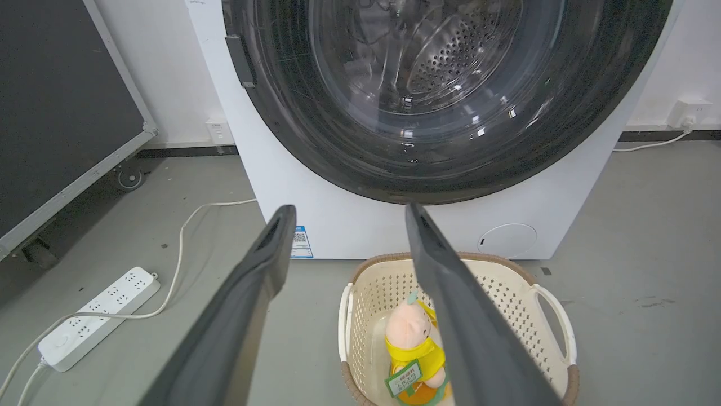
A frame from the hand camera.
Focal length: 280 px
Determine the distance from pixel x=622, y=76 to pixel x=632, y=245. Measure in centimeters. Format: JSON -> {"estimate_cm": 54.3}
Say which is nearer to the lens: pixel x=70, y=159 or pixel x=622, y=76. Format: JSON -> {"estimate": "pixel x=622, y=76"}
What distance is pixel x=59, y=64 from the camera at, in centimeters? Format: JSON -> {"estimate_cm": 70.1}
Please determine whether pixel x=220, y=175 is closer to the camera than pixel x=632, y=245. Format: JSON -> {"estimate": false}
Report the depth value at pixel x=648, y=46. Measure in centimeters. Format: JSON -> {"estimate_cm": 27.7}
